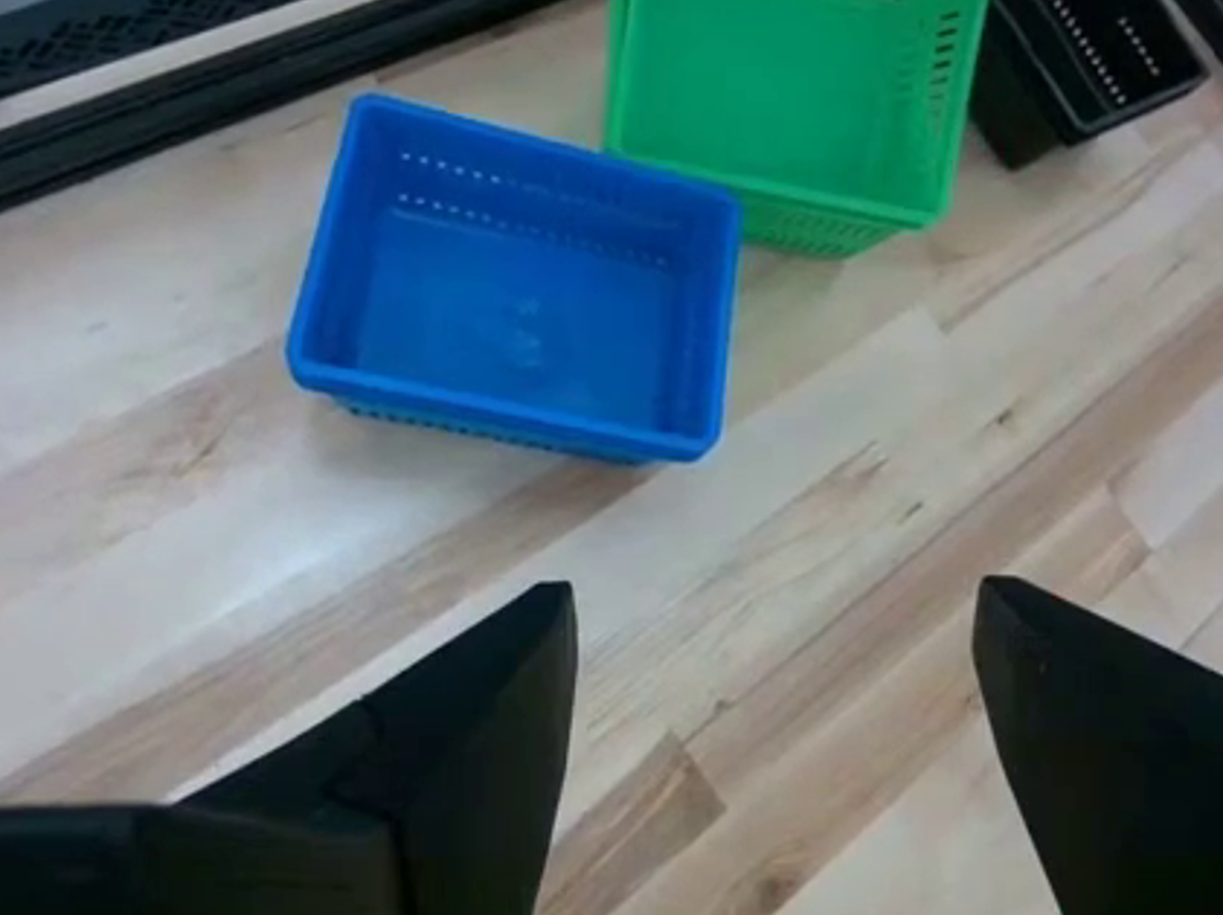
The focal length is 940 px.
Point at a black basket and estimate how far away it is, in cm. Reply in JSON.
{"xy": [1090, 59], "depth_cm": 54.7}
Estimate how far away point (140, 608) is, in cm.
34.4
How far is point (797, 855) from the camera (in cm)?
39.3
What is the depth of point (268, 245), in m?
0.397
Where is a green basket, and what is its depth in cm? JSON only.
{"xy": [791, 30], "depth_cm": 45.9}
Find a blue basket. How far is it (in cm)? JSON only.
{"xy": [521, 274], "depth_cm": 41.3}
